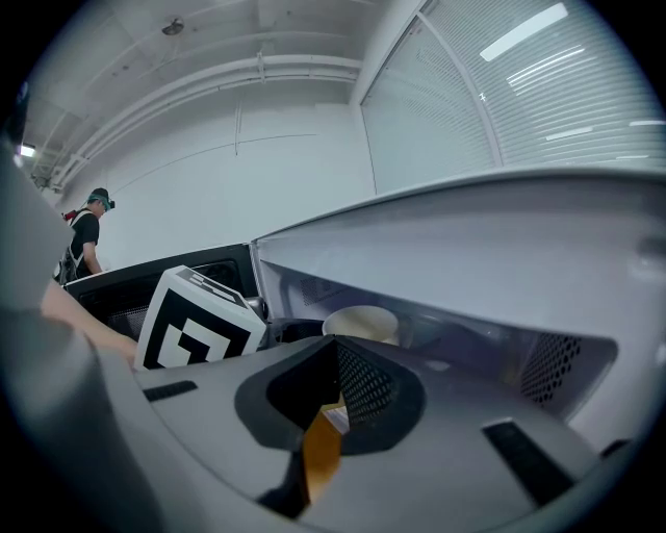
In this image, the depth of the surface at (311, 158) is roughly 63.2 in.
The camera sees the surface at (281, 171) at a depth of 61.7 in.
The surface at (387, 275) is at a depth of 2.0 in.
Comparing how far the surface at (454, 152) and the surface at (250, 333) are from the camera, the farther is the surface at (454, 152).
